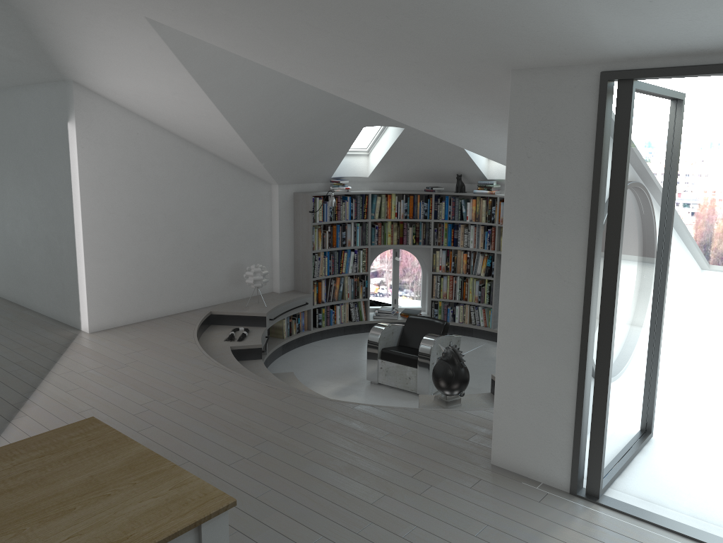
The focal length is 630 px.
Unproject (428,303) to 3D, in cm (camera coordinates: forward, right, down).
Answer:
(951, 101, 77)

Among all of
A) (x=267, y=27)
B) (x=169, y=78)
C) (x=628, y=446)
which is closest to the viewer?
(x=267, y=27)

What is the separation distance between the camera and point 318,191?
29.0 ft

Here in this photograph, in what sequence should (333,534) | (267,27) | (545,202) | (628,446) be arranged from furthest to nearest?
1. (628,446)
2. (267,27)
3. (545,202)
4. (333,534)

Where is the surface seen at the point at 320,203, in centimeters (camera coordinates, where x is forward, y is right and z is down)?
(848, -56, -66)

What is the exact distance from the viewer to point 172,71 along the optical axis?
5189mm

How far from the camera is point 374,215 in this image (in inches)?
353

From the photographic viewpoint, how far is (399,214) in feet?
29.5

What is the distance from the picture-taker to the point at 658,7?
2.74m

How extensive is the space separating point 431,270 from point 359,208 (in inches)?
54.5

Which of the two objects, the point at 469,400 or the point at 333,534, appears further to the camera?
the point at 469,400

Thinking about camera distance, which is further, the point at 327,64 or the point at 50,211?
the point at 50,211

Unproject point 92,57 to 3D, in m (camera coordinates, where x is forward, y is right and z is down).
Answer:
(5.41, -2.32, -1.68)

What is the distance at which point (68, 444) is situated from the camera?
2.55 metres

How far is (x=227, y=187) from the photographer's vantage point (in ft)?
25.7

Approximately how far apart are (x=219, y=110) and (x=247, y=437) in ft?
10.1

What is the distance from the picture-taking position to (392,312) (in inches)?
368

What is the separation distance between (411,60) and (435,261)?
5.44 metres

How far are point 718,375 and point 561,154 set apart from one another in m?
3.44

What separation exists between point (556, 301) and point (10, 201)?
22.2 ft

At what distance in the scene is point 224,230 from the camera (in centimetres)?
788

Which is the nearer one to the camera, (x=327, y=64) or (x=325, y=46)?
(x=325, y=46)

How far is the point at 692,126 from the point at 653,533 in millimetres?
18169
